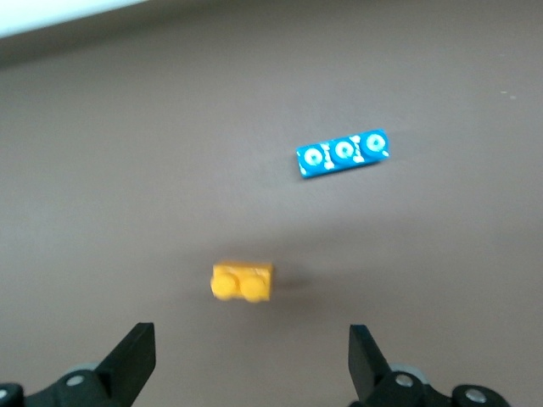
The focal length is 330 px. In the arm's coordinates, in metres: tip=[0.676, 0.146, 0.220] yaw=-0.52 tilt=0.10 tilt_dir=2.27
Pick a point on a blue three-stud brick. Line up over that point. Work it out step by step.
Blue three-stud brick: at (362, 148)
Spot straight below the gripper: (284, 248)
Gap right in the image ≈ 0.085 m
Gap up in the image ≈ 0.110 m
Image right, in the arm's axes = (cos(yaw), sin(yaw)) = (cos(-0.52), sin(-0.52)) = (0.868, -0.497)
Image up, in the arm's axes = (-sin(yaw), cos(yaw)) = (0.497, 0.868)
Move = gap right × image right + gap up × image up = 0.085 × (0.868, -0.497) + 0.110 × (0.497, 0.868) = (0.128, 0.053) m
Target = tip + move = (0.676, 0.146) + (0.128, 0.053) = (0.804, 0.199) m
Length of the move = √(0.128² + 0.053²) = 0.139 m
Lined up already (within 0.02 m)? 0.139 ≥ 0.02, so no
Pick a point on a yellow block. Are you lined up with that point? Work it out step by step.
Yellow block: at (236, 279)
Spot straight below the gripper: (284, 248)
Gap right in the image ≈ -0.049 m
Gap up in the image ≈ -0.025 m
Image right, in the arm's axes = (cos(yaw), sin(yaw)) = (cos(-0.52), sin(-0.52)) = (0.868, -0.497)
Image up, in the arm's axes = (-sin(yaw), cos(yaw)) = (0.497, 0.868)
Move = gap right × image right + gap up × image up = -0.049 × (0.868, -0.497) + (-0.025) × (0.497, 0.868) = (-0.055, 0.003) m
Target = tip + move = (0.676, 0.146) + (-0.055, 0.003) = (0.621, 0.149) m
Length of the move = √((-0.055)² + 0.003²) = 0.055 m
Lined up (within 0.02 m)? 0.055 ≥ 0.02, so no
